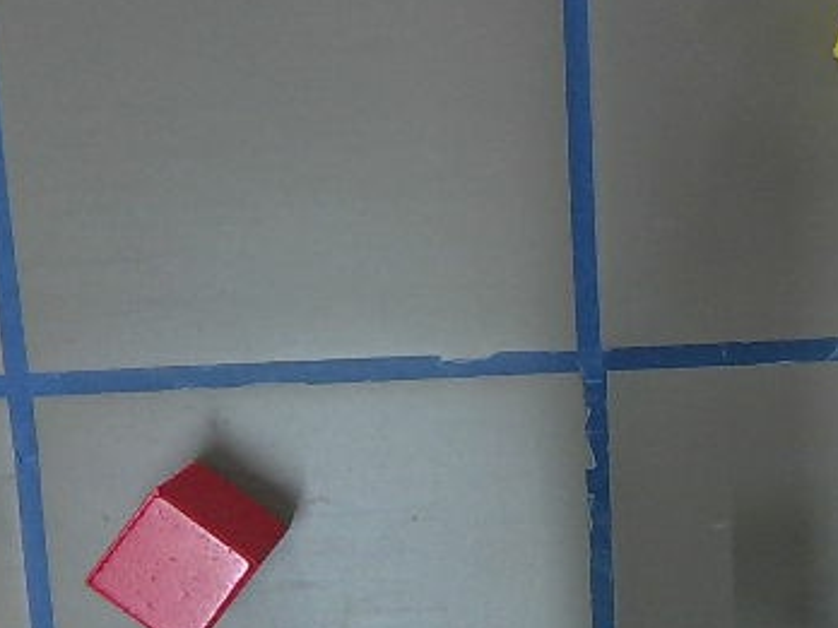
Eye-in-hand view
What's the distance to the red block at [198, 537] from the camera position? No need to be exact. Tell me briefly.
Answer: Seen from the camera, the red block at [198, 537] lies at a depth of 43 centimeters.
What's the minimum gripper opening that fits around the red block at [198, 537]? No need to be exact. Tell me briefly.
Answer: Measured across, the red block at [198, 537] comes to 5 centimeters.
